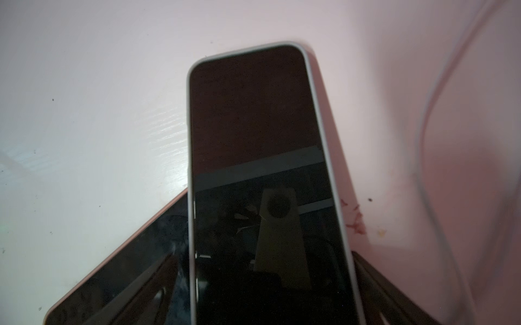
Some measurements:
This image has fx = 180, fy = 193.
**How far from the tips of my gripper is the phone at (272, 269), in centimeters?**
approx. 0.9 centimeters

